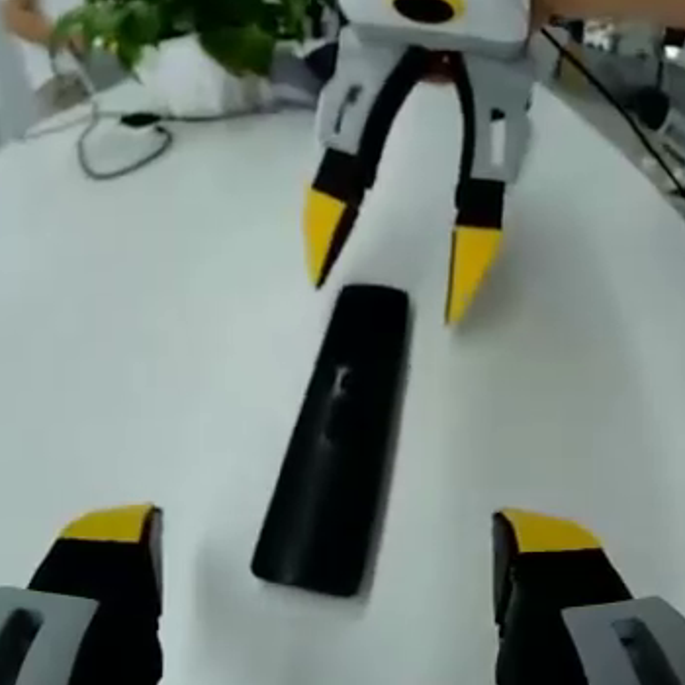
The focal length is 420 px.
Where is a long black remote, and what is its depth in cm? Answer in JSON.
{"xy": [318, 533], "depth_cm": 12.9}
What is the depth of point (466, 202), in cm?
17.0
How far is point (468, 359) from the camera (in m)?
0.20
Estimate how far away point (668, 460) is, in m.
0.14
